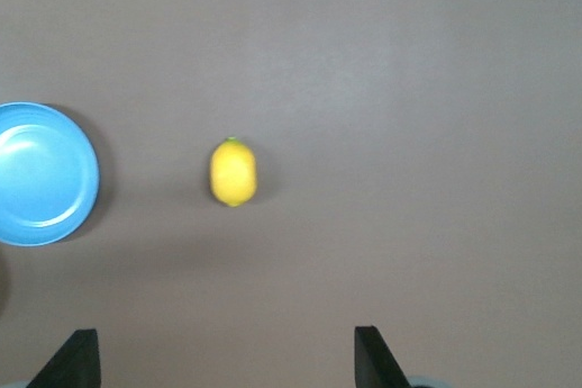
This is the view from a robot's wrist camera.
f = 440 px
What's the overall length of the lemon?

Approximately 3.5in

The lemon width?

Approximately 2.5in

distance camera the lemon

Approximately 21.8in

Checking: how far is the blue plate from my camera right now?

Approximately 23.9in

